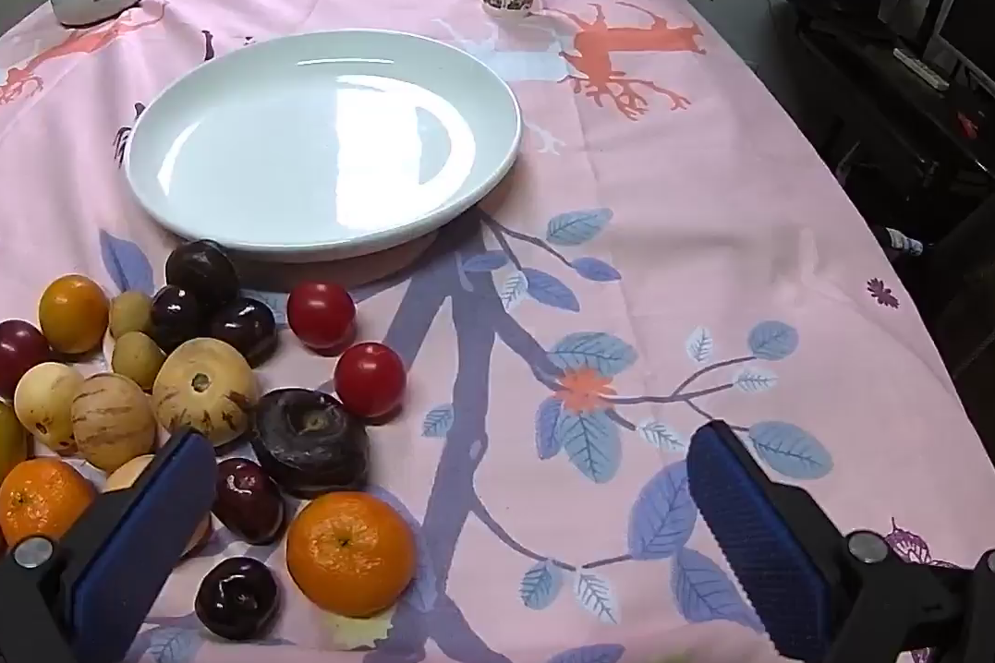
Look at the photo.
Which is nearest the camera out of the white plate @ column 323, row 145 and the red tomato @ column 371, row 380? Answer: the red tomato
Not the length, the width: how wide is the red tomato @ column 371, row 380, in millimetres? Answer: 30 mm
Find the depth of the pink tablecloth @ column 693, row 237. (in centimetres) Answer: 31.5 cm
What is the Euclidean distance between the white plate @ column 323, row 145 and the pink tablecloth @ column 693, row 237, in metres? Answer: 0.242 m
